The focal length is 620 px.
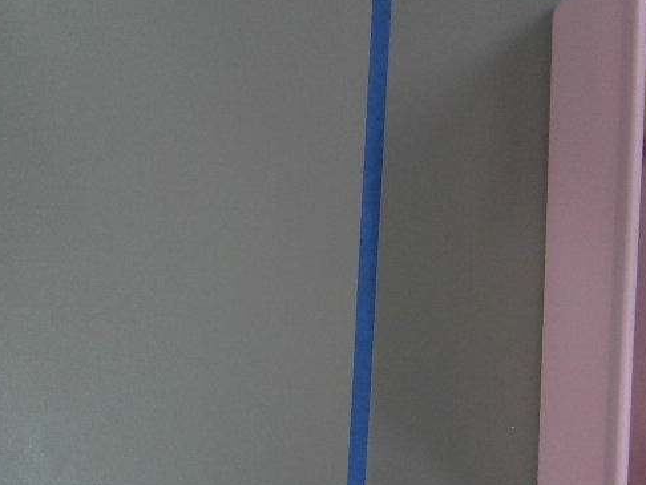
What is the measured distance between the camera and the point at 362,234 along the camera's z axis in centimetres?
33.3

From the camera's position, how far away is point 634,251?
0.237m

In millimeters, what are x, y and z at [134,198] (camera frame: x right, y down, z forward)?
(-101, -24, 327)

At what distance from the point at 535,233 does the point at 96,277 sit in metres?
0.237

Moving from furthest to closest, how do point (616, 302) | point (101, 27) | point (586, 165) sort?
point (101, 27) > point (586, 165) > point (616, 302)

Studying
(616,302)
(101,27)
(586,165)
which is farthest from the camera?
(101,27)

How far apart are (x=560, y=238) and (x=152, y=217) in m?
0.209

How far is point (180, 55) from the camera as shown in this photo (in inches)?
12.73

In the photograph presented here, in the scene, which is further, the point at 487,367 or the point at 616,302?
the point at 487,367

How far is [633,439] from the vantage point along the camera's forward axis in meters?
0.342

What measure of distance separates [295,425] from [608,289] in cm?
17.4

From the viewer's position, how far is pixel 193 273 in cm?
33.1

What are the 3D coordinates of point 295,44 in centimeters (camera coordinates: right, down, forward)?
(-1.4, -10.4, 32.6)

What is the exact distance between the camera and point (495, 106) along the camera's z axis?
13.08 inches

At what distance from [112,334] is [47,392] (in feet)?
0.162

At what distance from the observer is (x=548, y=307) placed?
0.330 metres

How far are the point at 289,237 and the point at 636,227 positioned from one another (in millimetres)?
164

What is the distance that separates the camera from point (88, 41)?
0.321m

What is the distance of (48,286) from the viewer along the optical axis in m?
0.328

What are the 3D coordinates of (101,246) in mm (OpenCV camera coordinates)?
(-120, 2, 328)

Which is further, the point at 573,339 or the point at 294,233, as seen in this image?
the point at 294,233

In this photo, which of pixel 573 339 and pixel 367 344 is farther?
pixel 367 344

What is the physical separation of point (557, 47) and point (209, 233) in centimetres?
20.3
